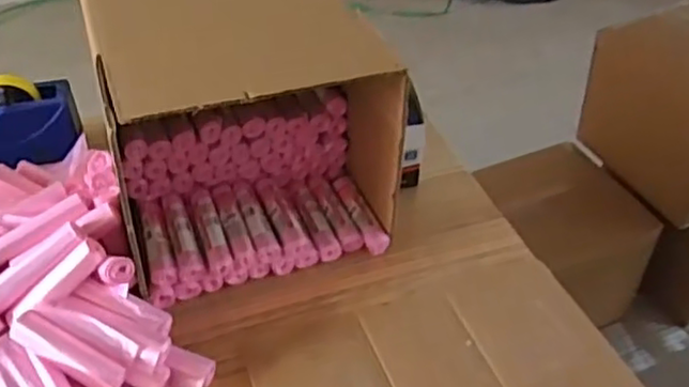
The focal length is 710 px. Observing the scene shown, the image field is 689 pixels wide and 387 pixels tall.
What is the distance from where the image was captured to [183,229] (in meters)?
0.816

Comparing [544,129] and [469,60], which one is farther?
[469,60]

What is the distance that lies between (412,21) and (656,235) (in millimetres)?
1208

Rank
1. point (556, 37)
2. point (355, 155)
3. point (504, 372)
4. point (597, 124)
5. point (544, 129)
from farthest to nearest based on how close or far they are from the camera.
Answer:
point (556, 37)
point (544, 129)
point (597, 124)
point (355, 155)
point (504, 372)

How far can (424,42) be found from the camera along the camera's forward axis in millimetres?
2134

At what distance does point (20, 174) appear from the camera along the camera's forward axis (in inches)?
32.13

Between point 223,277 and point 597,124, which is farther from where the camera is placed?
point 597,124

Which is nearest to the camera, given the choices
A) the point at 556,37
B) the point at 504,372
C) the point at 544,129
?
the point at 504,372

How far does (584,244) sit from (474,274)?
576 mm

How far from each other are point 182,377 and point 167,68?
307mm

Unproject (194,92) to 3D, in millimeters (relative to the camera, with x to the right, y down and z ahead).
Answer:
(-140, -94, 648)

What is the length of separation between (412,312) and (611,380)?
0.685ft

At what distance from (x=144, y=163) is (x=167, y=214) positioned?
67 millimetres

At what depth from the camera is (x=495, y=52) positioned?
6.616 ft

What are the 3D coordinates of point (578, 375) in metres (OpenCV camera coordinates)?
(0.234, 0.183, 0.738)

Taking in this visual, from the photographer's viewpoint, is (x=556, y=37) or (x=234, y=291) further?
(x=556, y=37)

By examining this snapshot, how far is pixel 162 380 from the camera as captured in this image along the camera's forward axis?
703mm

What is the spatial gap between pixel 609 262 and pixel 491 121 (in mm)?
541

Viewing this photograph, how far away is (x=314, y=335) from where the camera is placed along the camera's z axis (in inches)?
30.28

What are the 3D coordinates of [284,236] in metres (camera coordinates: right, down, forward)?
(-0.070, 0.050, 0.815)

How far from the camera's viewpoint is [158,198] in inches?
33.25

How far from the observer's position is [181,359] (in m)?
0.718

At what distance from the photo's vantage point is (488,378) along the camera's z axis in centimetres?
74.2
